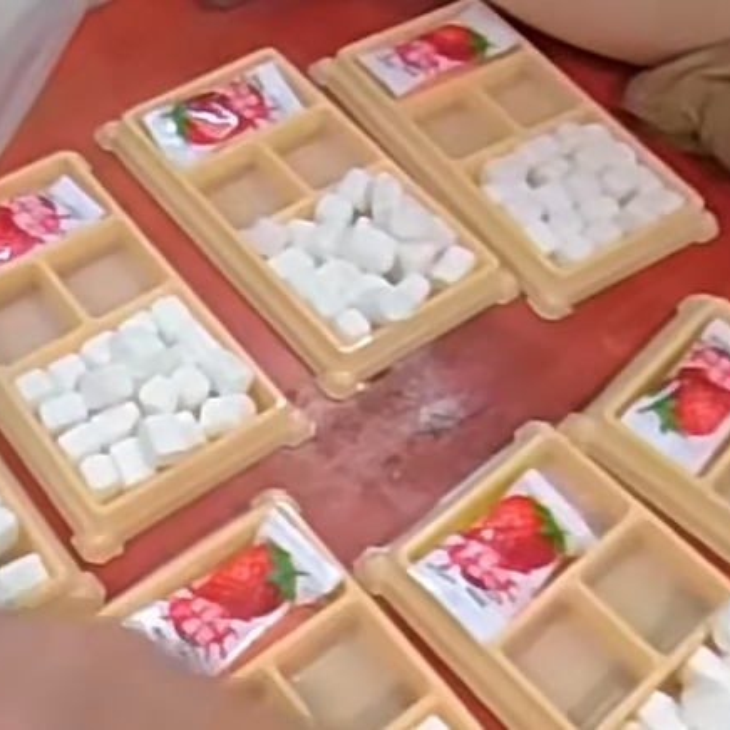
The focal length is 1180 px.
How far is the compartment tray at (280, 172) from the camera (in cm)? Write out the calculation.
Endpoints: (189, 81), (428, 344)
True span ≈ 12.2 cm
Span in the image = √((428 - 189)² + (344 - 81)²) = 355 px
Depth = focal length · true span / span in the image = 1180 · 12.2 / 355 = 40.6 cm
